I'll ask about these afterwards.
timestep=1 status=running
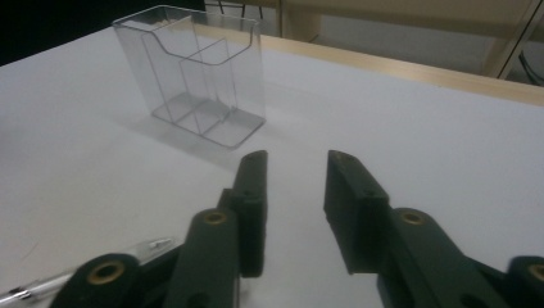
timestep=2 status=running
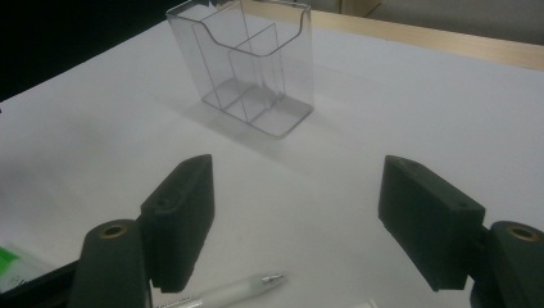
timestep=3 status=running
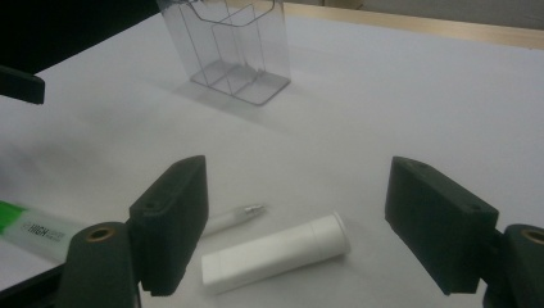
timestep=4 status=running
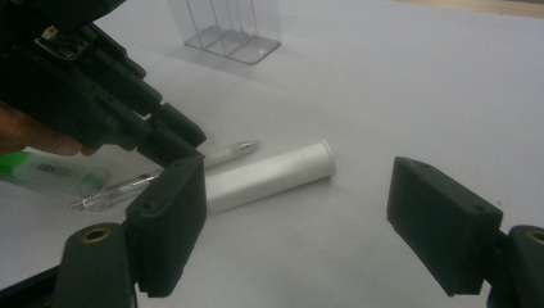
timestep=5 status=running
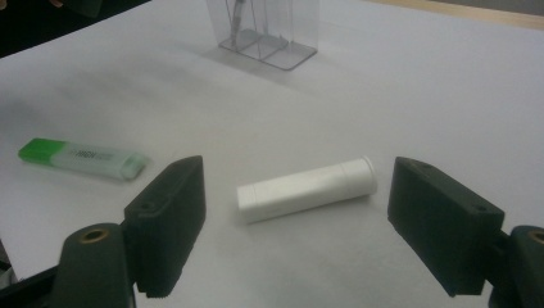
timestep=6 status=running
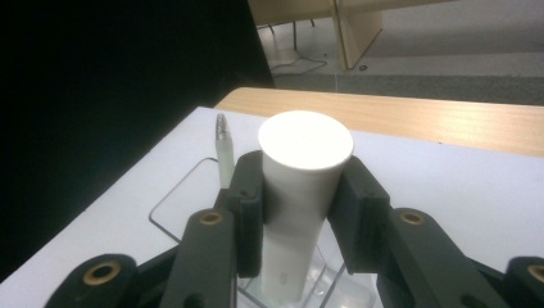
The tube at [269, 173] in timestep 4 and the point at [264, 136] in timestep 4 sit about 0.061 m from each other.
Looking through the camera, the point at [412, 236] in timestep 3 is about 0.086 m away.
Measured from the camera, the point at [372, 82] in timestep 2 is 0.306 m away.
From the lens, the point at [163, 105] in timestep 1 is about 0.288 m away.
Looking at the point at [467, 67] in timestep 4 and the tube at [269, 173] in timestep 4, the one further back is the point at [467, 67] in timestep 4.
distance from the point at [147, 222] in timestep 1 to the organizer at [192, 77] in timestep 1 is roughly 0.125 m
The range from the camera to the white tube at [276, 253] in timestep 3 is 0.163 m.
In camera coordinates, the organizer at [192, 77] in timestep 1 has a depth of 0.241 m.
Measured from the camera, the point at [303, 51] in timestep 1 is 0.476 m away.
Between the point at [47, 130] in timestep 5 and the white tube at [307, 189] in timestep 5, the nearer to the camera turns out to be the white tube at [307, 189] in timestep 5.
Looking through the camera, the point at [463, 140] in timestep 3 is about 0.228 m away.
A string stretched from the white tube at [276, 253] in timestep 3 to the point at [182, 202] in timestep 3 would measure 0.102 m.
